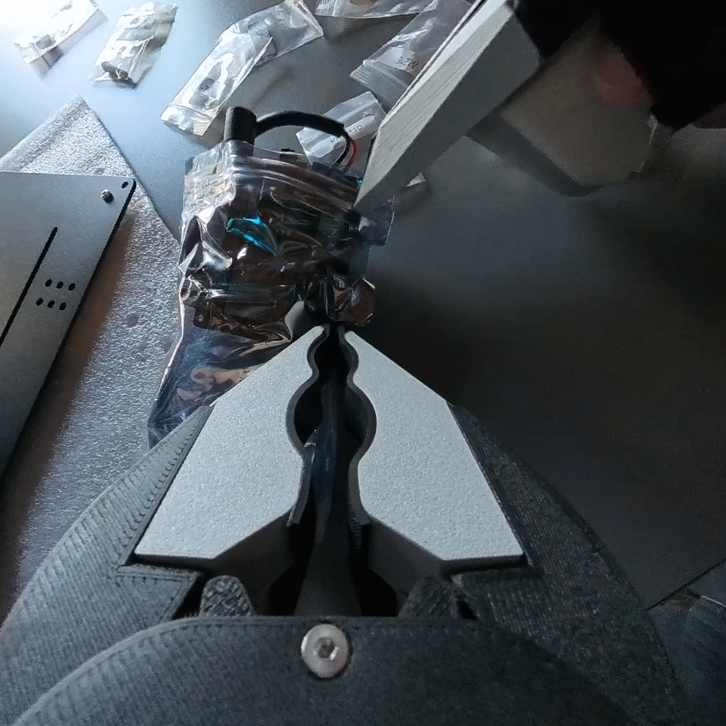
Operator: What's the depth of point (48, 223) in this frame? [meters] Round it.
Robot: about 0.20 meters
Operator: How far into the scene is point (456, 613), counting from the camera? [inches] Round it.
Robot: about 2 inches
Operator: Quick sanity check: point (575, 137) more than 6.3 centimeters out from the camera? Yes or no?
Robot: yes
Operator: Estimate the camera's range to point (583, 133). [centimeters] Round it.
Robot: about 11 centimeters
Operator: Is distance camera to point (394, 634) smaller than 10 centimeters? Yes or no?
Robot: yes
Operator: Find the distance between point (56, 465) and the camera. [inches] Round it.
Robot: about 6 inches
